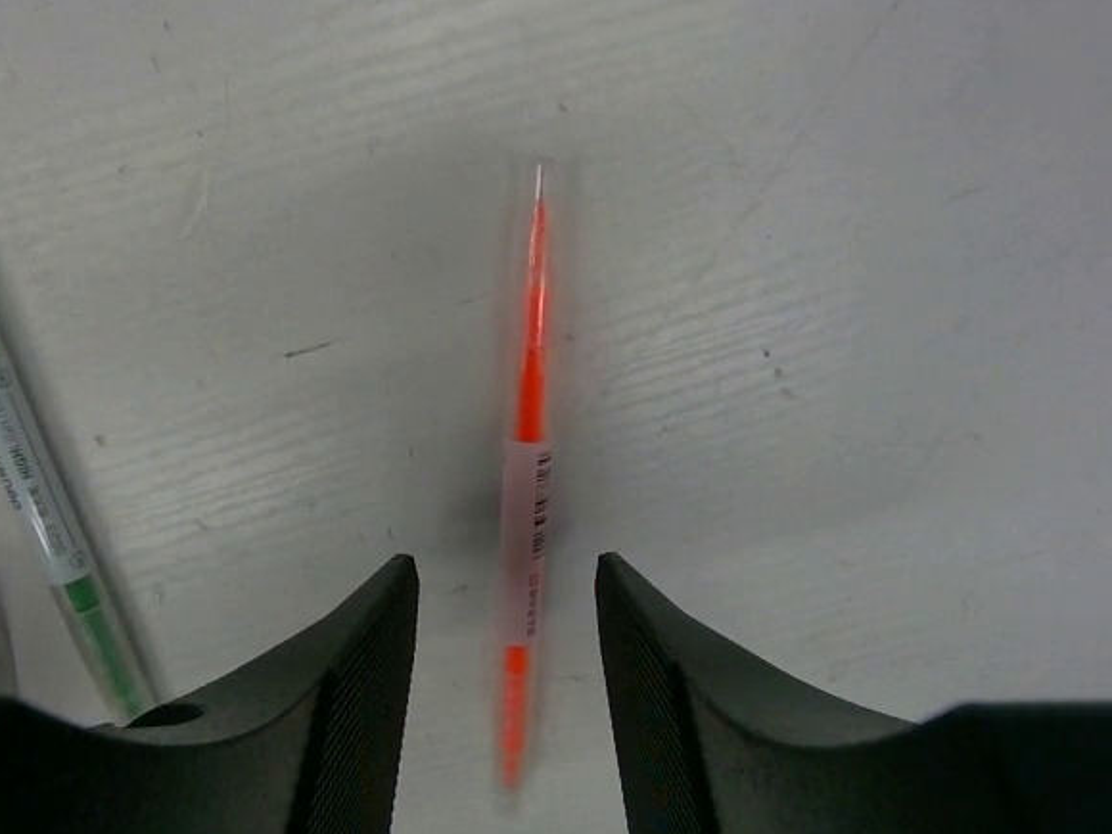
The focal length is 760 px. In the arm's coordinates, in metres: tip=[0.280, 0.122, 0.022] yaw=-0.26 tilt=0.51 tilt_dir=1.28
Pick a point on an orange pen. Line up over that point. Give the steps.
Orange pen: pixel (526, 457)
Where the gripper would land: (506, 522)
Gap right in the image ≈ 0.004 m
Gap up in the image ≈ 0.015 m
Image right, in the arm's axes = (cos(yaw), sin(yaw)) = (cos(-0.26), sin(-0.26)) = (0.966, -0.257)
Image up, in the arm's axes = (-sin(yaw), cos(yaw)) = (0.257, 0.966)
Move = gap right * image right + gap up * image up = 0.004 * (0.966, -0.257) + 0.015 * (0.257, 0.966) = (0.008, 0.013) m
Target = tip + move = (0.280, 0.122) + (0.008, 0.013) = (0.288, 0.135) m
Distance to move = sqrt(0.008^2 + 0.013^2) = 0.015 m
Lined up before the move (within 0.02 m)? 0.015 < 0.02, so yes
